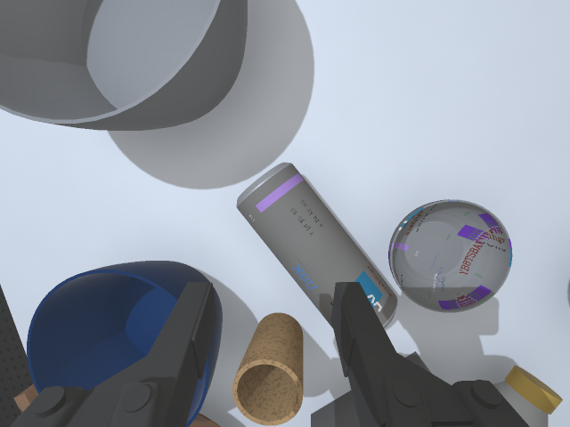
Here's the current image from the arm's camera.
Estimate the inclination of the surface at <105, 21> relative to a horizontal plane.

0°

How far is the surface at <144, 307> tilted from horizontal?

0°

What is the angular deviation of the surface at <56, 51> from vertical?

15°

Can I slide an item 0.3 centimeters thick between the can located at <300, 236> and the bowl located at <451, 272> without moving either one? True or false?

true

